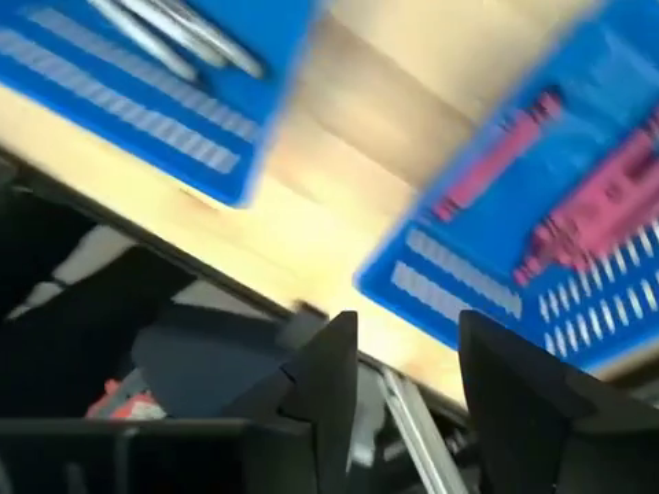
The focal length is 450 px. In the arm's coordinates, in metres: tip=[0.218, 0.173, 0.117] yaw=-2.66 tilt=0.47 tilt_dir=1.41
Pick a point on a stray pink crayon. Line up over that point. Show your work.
Stray pink crayon: pixel (545, 110)
Spot straight below the gripper: (477, 112)
Offset right in the picture: about 0.029 m
Offset up in the picture: about 0.005 m
Picture right, in the arm's axes = (cos(yaw), sin(yaw)) = (cos(-2.66), sin(-2.66)) = (-0.886, -0.463)
Picture up, in the arm's axes = (-sin(yaw), cos(yaw)) = (0.463, -0.886)
Move = offset right * picture right + offset up * picture up = 0.029 * (-0.886, -0.463) + 0.005 * (0.463, -0.886) = (-0.023, -0.018) m
New position = tip + move = (0.218, 0.173) + (-0.023, -0.018) = (0.195, 0.155) m
Length of the move = sqrt((-0.023)^2 + (-0.018)^2) = 0.029 m
Lined up already (within 0.02 m)? 0.029 >= 0.02, so no
